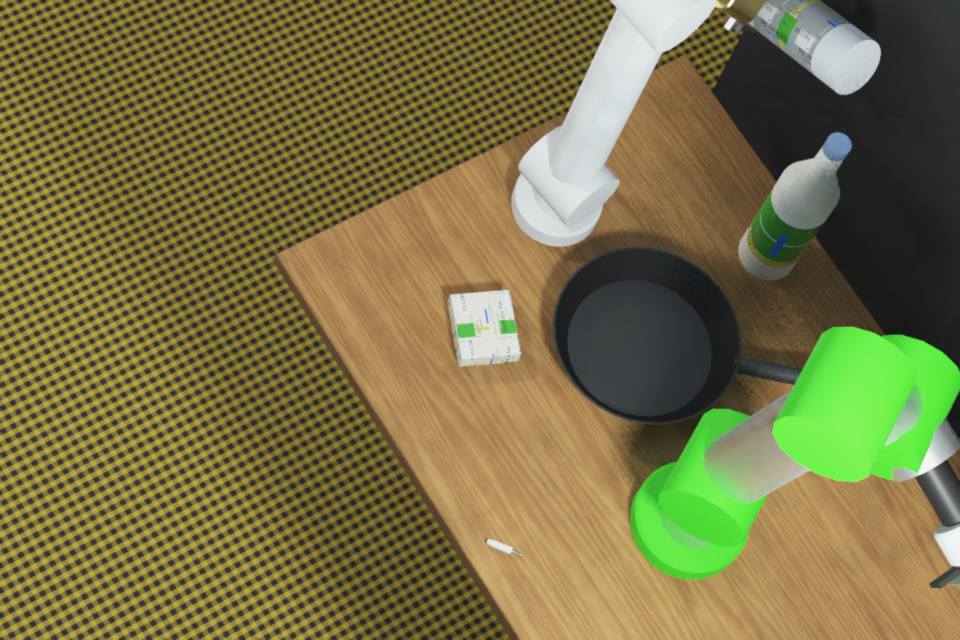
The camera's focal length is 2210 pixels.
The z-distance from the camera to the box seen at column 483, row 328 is 2.72 metres.
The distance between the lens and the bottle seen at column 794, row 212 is 2.68 metres.
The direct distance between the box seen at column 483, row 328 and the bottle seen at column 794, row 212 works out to 0.41 metres.
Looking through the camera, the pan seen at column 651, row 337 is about 2.78 metres away.
